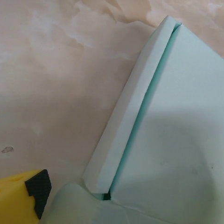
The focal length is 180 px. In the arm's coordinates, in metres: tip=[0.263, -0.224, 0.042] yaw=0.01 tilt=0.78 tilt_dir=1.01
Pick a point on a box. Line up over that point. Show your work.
Box: at (196, 126)
Spot straight below the gripper: (138, 180)
Error right in the picture ≈ 0.031 m
Error up in the picture ≈ 0.029 m
Picture right, in the arm's axes = (cos(yaw), sin(yaw)) = (cos(0.01), sin(0.01)) = (1.000, 0.010)
Picture up, in the arm's axes = (-sin(yaw), cos(yaw)) = (-0.010, 1.000)
Move = error right · picture right + error up · picture up = 0.031 · (1.000, 0.010) + 0.029 · (-0.010, 1.000) = (0.031, 0.029) m
Target = tip + move = (0.263, -0.224) + (0.031, 0.029) = (0.294, -0.195) m
Distance to move = √(0.031² + 0.029²) = 0.042 m
Lined up before the move (within 0.02 m)? 0.042 ≥ 0.02, so no
